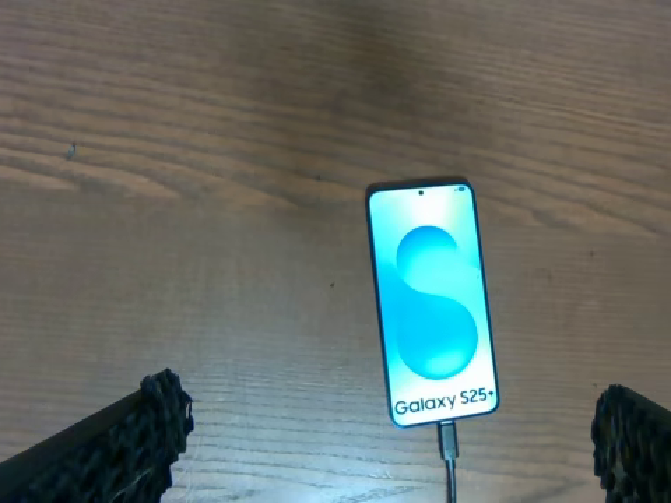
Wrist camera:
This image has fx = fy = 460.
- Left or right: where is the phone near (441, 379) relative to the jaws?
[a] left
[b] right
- b
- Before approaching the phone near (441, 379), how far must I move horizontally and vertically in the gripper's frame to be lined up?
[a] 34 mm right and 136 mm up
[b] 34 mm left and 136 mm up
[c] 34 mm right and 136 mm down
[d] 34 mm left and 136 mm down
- c
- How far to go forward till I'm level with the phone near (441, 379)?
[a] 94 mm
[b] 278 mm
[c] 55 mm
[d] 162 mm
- d
